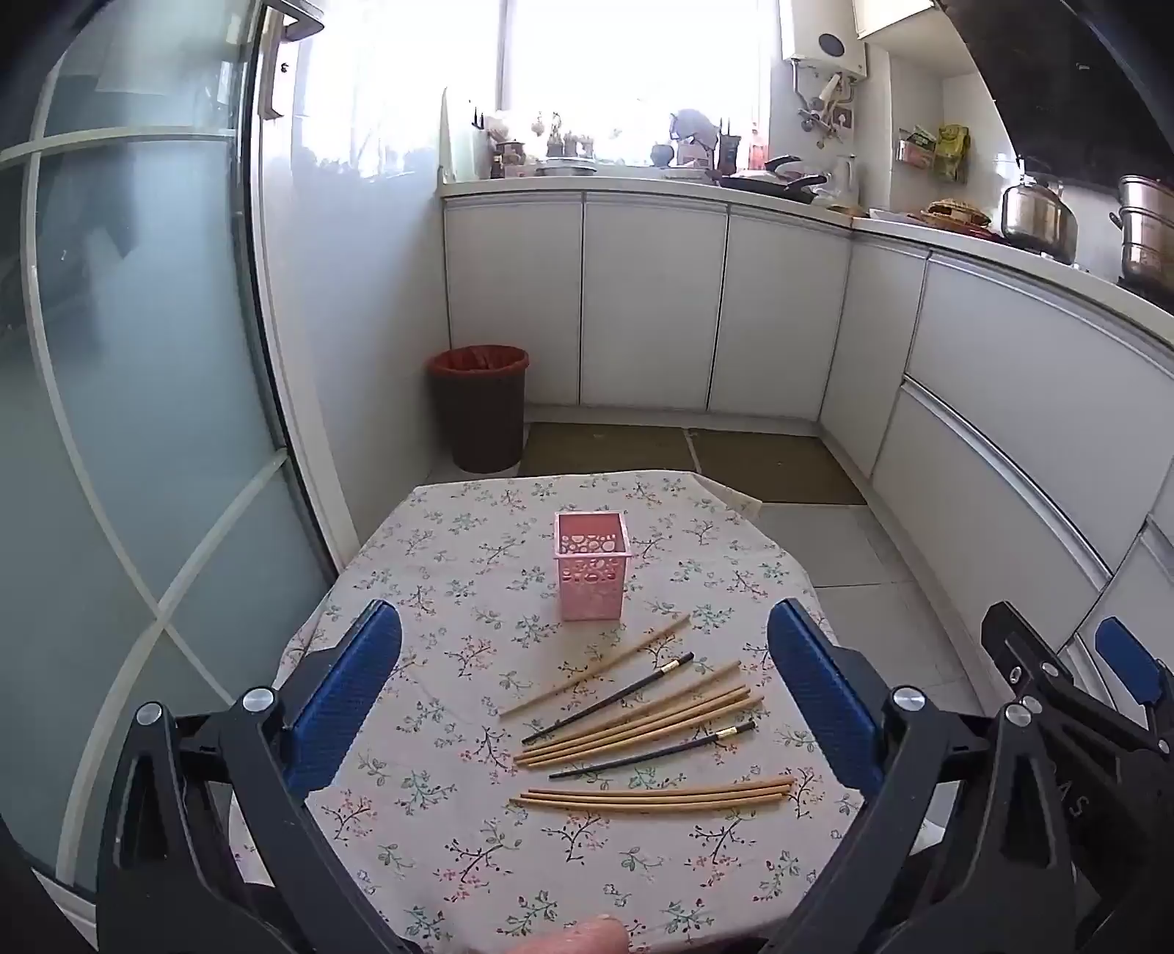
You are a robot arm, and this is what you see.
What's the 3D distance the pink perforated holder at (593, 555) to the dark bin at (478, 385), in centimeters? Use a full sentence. The Euclidean distance from the pink perforated holder at (593, 555) to the dark bin at (478, 385) measures 75.8 cm.
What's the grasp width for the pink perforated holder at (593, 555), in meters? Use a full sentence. The width of the pink perforated holder at (593, 555) is 0.070 m.
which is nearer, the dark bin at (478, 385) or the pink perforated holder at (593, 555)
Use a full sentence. Of the pink perforated holder at (593, 555) and the dark bin at (478, 385), the one nearer the lens is the pink perforated holder.
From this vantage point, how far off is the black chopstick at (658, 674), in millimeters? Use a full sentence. The black chopstick at (658, 674) has a depth from the camera of 429 mm.
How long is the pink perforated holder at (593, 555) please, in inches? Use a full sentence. The length of the pink perforated holder at (593, 555) is about 4.8 in.
